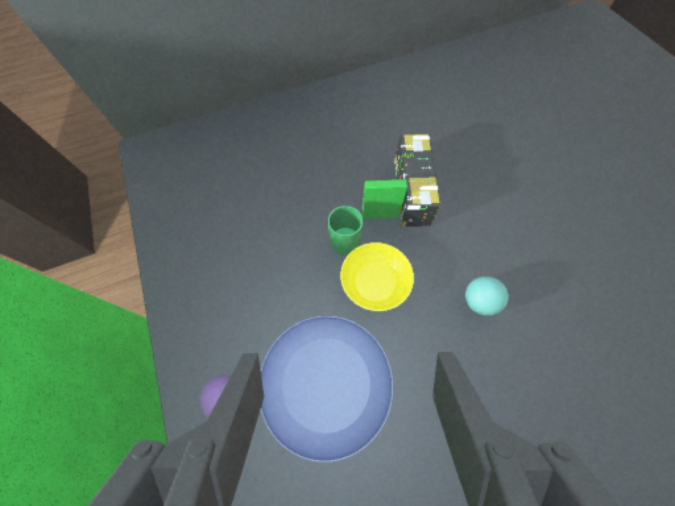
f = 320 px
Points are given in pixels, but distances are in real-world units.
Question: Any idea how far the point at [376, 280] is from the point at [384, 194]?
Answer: Approx. 10 cm

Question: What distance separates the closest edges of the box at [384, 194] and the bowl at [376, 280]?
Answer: Approx. 5 cm

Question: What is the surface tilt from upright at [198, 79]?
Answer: Approx. 0°

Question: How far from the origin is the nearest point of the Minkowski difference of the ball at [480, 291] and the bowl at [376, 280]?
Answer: Approx. 6 cm

